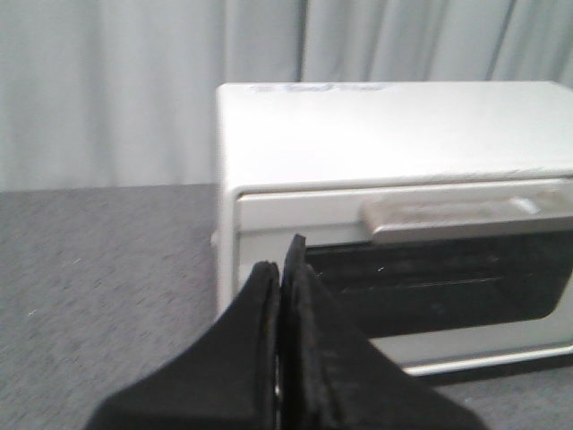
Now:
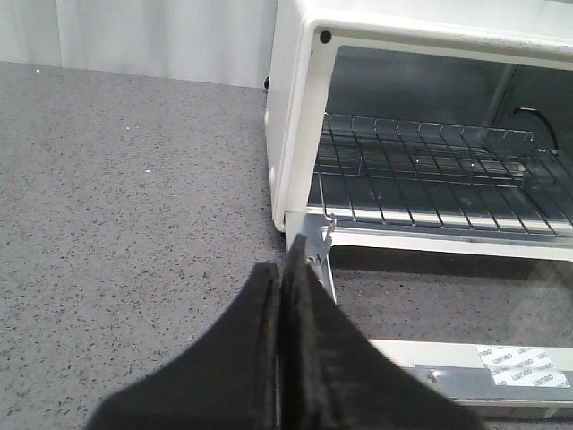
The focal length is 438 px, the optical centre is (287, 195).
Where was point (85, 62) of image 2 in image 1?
[25, 182]
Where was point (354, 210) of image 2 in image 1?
hidden
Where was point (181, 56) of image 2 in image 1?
[127, 163]
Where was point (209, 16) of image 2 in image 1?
[152, 121]
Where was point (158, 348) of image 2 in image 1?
out of view
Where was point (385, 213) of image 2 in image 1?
hidden
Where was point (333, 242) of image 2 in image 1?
hidden
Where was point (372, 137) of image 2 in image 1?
hidden
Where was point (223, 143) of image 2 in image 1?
[175, 262]
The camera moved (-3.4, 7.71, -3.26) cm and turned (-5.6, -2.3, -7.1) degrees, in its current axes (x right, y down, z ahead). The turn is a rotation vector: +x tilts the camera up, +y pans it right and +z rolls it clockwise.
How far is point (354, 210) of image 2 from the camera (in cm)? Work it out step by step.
In image 1: hidden, so can't triangulate
Estimated depth ≈ 39.0 cm
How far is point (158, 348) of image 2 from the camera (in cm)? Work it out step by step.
In image 1: out of view, so can't triangulate
Estimated depth ≈ 30.1 cm
